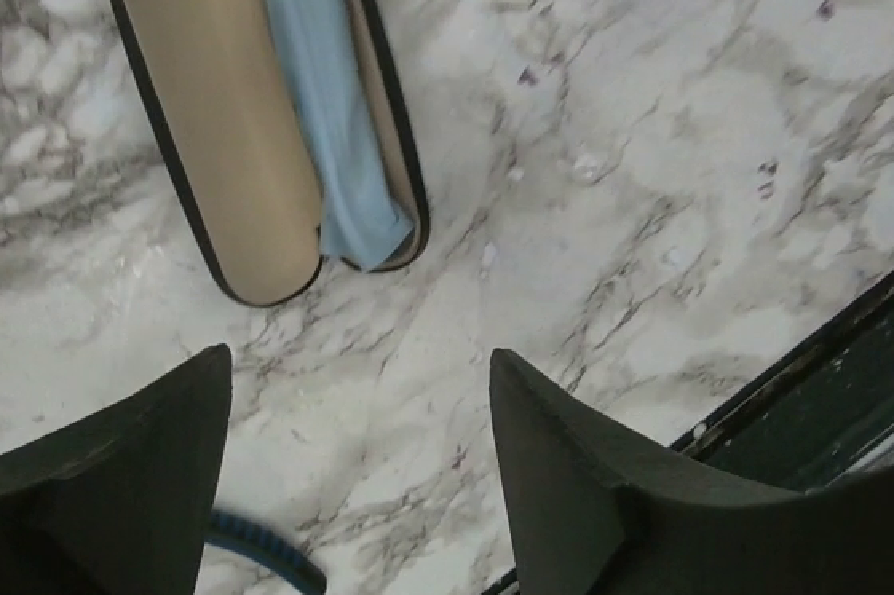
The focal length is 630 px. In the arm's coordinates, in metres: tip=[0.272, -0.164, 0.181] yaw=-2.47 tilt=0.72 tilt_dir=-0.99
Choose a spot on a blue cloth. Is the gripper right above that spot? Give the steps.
Blue cloth: pixel (367, 225)
Going straight down, the gripper lands at: (346, 268)
Offset right in the picture ~ 0.009 m
Offset up in the picture ~ 0.024 m
Picture right, in the arm's axes = (cos(yaw), sin(yaw)) = (cos(-2.47), sin(-2.47)) = (-0.783, -0.622)
Picture up, in the arm's axes = (-sin(yaw), cos(yaw)) = (0.622, -0.783)
Move = offset right * picture right + offset up * picture up = 0.009 * (-0.783, -0.622) + 0.024 * (0.622, -0.783) = (0.008, -0.024) m
New position = tip + move = (0.272, -0.164) + (0.008, -0.024) = (0.280, -0.188) m
Distance to move = sqrt(0.008**2 + (-0.024)**2) = 0.025 m
Lined up (within 0.02 m)? 0.025 >= 0.02, so no
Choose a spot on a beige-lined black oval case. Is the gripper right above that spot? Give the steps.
Beige-lined black oval case: pixel (189, 10)
Going straight down, the gripper lands at: (346, 268)
Offset right in the picture ~ -0.066 m
Offset up in the picture ~ 0.114 m
Picture right, in the arm's axes = (cos(yaw), sin(yaw)) = (cos(-2.47), sin(-2.47)) = (-0.783, -0.622)
Picture up, in the arm's axes = (-sin(yaw), cos(yaw)) = (0.622, -0.783)
Move = offset right * picture right + offset up * picture up = -0.066 * (-0.783, -0.622) + 0.114 * (0.622, -0.783) = (0.123, -0.048) m
New position = tip + move = (0.272, -0.164) + (0.123, -0.048) = (0.395, -0.212) m
Distance to move = sqrt(0.123**2 + (-0.048)**2) = 0.132 m
Lined up (within 0.02 m)? 0.132 >= 0.02, so no
